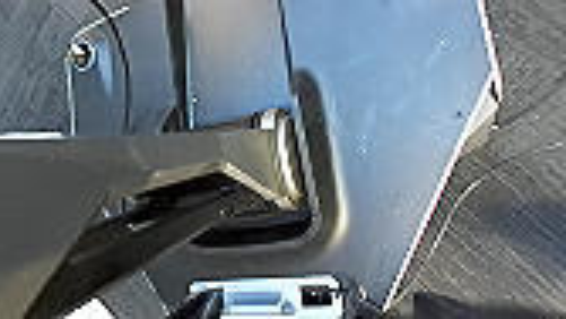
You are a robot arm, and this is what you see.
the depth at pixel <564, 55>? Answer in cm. 54.1 centimetres
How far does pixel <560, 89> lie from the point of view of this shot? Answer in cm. 54.4 centimetres
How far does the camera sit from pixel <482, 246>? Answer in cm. 58.3 centimetres
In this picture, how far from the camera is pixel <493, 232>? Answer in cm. 57.7 centimetres
